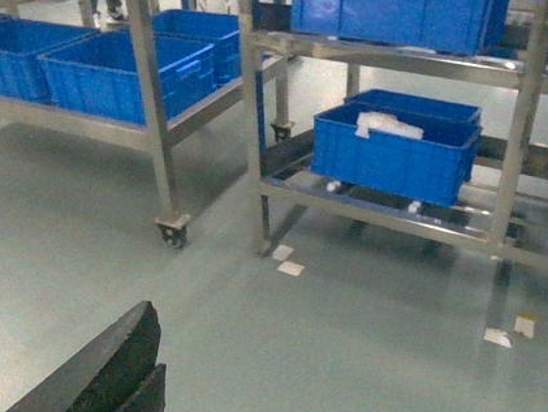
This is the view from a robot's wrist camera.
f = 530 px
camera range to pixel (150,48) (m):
1.38
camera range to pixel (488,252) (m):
1.23
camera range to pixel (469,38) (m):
1.08
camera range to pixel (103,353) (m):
0.08
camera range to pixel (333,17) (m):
1.22
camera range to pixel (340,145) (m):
1.45
